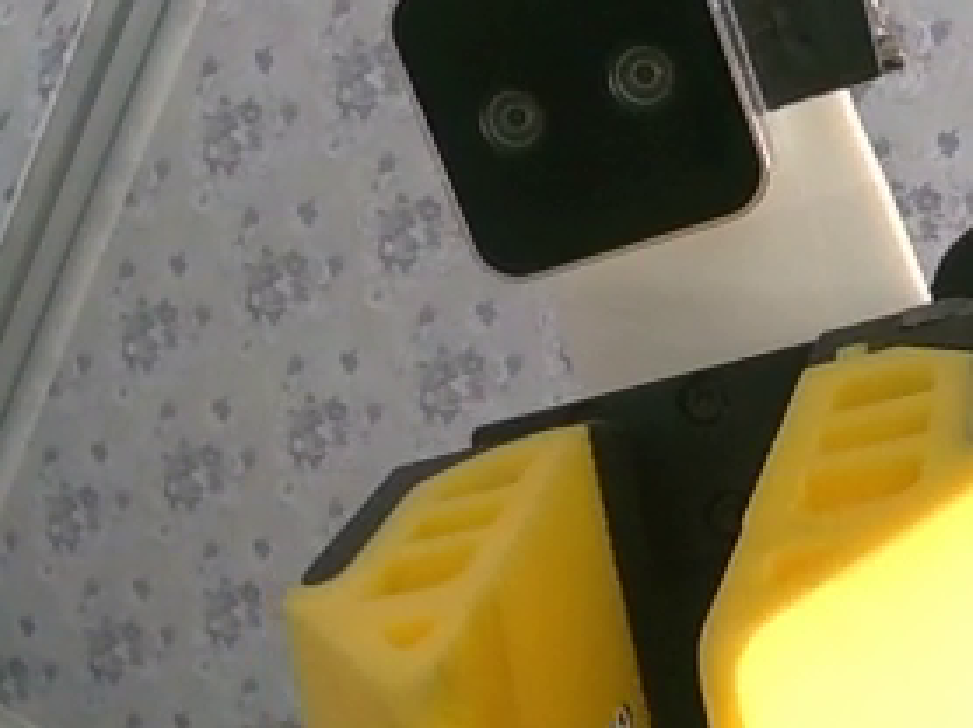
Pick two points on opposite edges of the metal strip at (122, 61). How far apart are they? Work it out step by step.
Physical size ≈ 5.1 cm
Endpoints: (79, 44), (170, 80)
Size in the image = √((170 − 79)² + (80 − 44)²) = 98 px
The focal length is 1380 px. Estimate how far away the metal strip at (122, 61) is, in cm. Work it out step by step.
Depth = focal length × physical size / size in the image = 1380 × 5.1 / 98 = 71.8 cm
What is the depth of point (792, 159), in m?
0.19
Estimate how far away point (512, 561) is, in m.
0.13
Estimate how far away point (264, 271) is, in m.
0.78
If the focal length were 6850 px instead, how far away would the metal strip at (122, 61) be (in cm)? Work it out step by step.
Depth = focal length × physical size / size in the image = 6850 × 5.1 / 98 = 356.5 cm
